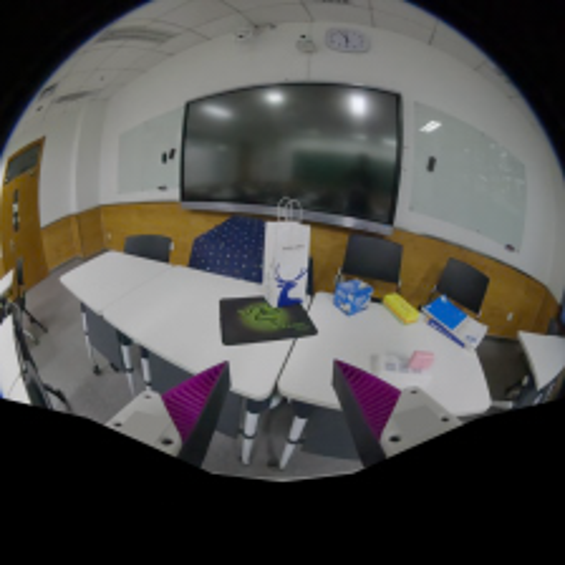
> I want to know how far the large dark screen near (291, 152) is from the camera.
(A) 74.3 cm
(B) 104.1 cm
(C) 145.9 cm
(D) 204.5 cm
C
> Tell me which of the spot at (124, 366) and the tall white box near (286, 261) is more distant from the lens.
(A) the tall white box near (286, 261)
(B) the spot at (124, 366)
B
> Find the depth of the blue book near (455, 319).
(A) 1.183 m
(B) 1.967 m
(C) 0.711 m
C
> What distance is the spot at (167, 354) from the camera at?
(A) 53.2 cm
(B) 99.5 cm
A
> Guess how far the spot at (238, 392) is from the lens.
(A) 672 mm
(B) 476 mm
B
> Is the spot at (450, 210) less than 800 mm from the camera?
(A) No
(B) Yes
A
